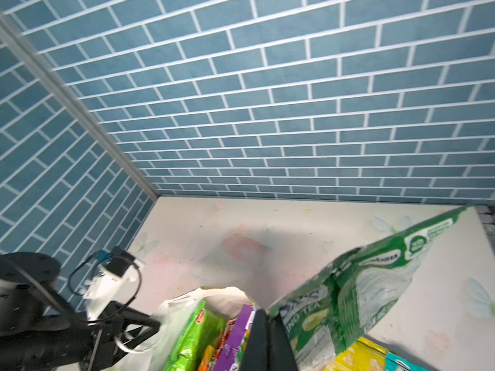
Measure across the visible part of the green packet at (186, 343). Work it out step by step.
Actual span ≈ 5.1 cm
Edges: (178, 338), (203, 353)
Apparent span = √((203 − 178)² + (353 − 338)²) = 29 px
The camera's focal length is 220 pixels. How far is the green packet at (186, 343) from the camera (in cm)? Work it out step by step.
Depth = focal length × actual span ÷ apparent span = 220 × 5.1 ÷ 29 = 38.7 cm
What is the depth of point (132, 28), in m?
0.478
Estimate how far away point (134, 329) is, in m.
0.342
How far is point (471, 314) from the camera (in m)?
0.479
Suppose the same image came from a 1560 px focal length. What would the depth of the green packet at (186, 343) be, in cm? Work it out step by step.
Depth = focal length × actual span ÷ apparent span = 1560 × 5.1 ÷ 29 = 274.3 cm
